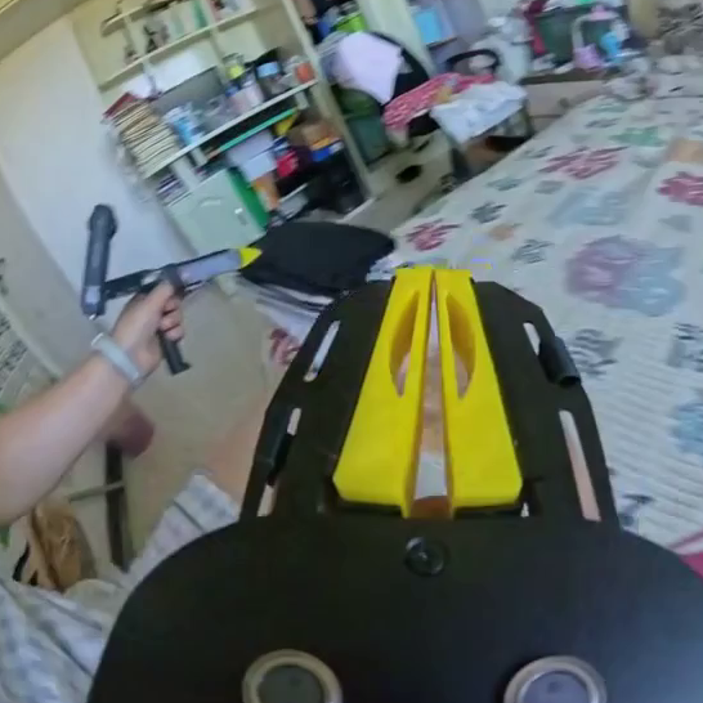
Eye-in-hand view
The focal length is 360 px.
Comparing the point at x=285, y=98 and the point at x=425, y=251, the more distant object is the point at x=285, y=98.
The image puts the point at x=634, y=68 at a depth of 0.94 meters.
Of the point at x=289, y=43 and the point at x=282, y=143, the one sitting further away is the point at x=282, y=143.
The estimated depth of the point at x=676, y=225 from the camera is 0.43 meters.
The depth at the point at x=404, y=4 is 1.80 meters.
The actual distance between the point at x=634, y=68 and the point at x=282, y=143 is close to 2.29 meters.
